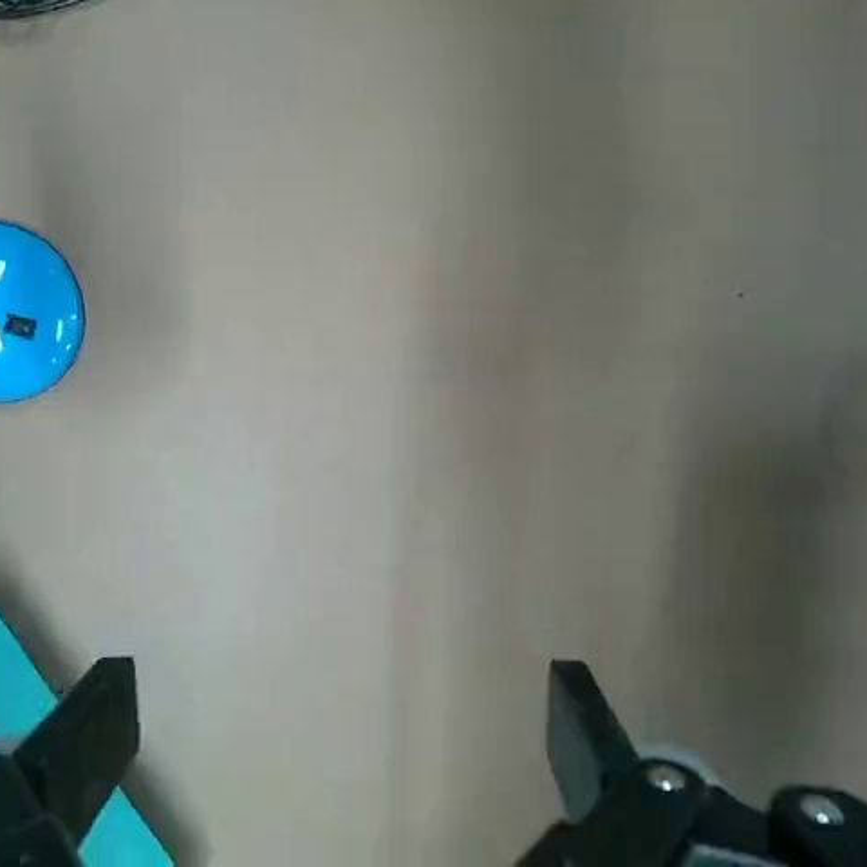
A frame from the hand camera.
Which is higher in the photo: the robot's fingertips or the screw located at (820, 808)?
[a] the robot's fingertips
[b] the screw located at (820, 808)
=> [a]
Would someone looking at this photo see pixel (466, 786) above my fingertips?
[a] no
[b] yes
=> [a]
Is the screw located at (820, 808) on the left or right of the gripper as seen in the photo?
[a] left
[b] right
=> [b]
